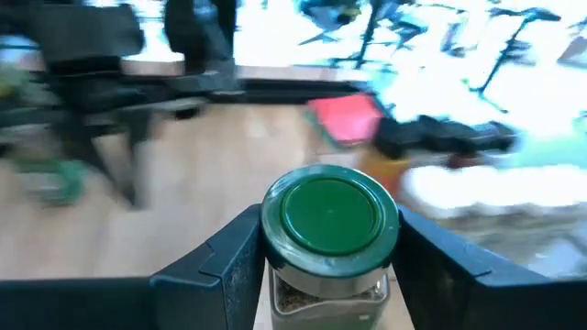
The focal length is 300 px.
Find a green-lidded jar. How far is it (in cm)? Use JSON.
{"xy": [328, 216], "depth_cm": 9.1}
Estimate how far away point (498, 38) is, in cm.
300.7
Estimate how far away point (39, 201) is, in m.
0.341
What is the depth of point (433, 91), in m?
0.746
